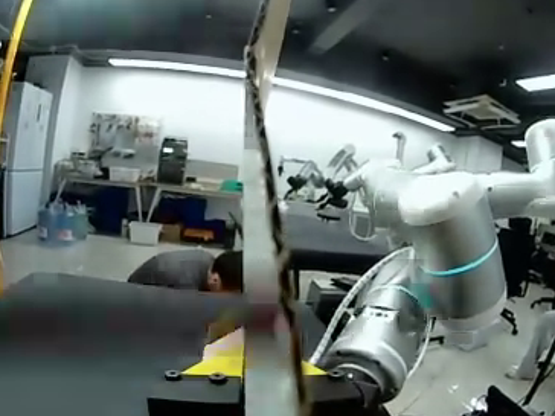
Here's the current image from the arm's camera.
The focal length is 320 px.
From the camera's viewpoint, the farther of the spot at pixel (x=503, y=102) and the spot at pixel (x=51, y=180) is the spot at pixel (x=503, y=102).
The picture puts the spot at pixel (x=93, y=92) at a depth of 4.29 meters.
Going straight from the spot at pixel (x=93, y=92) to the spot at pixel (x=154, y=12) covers 1.64 meters.
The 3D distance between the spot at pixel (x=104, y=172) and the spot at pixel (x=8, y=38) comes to 2.57 meters.
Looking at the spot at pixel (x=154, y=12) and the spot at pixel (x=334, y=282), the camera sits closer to the spot at pixel (x=334, y=282).
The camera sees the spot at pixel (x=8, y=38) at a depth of 2.77 meters.
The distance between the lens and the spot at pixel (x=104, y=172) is 4.05 meters.
